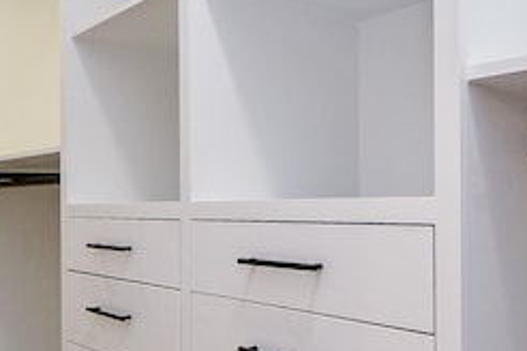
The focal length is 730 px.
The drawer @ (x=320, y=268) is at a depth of 4.0 feet.
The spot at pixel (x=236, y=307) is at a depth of 4.6 feet.
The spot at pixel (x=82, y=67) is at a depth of 6.3 feet.
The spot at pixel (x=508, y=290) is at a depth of 3.7 feet.
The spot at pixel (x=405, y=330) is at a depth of 3.7 feet.
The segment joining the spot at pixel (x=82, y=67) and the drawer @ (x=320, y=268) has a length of 3.3 feet.
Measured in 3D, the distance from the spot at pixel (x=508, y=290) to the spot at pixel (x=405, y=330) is 0.6 feet.
